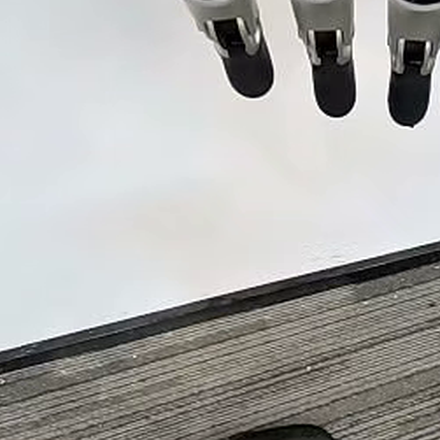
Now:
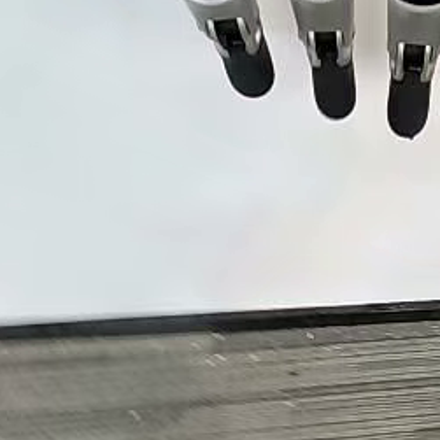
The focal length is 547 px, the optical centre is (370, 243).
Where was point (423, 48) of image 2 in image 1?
on the gripper
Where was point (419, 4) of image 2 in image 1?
on the gripper
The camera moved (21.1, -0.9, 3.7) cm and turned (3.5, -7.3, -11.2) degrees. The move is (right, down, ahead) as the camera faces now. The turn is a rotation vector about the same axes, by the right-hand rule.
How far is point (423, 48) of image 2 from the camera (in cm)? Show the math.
In image 1: it moves with the camera, so can't triangulate
Depth by eye ≈ 15.9 cm
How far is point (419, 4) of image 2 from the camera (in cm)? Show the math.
In image 1: it moves with the camera, so can't triangulate
Depth by eye ≈ 14.3 cm
